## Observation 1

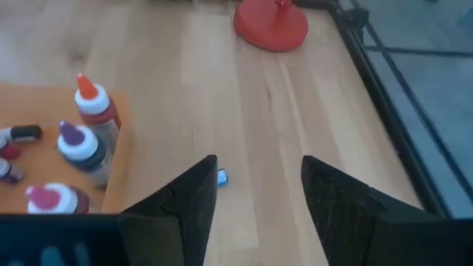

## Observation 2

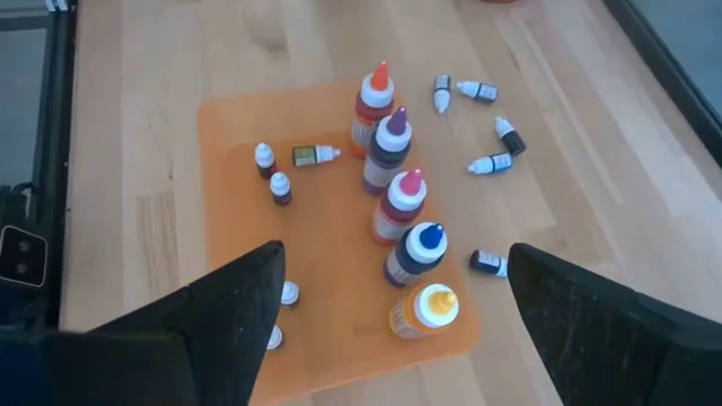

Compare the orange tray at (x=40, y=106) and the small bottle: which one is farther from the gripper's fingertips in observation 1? The orange tray.
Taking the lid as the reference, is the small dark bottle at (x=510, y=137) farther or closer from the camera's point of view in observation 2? Farther.
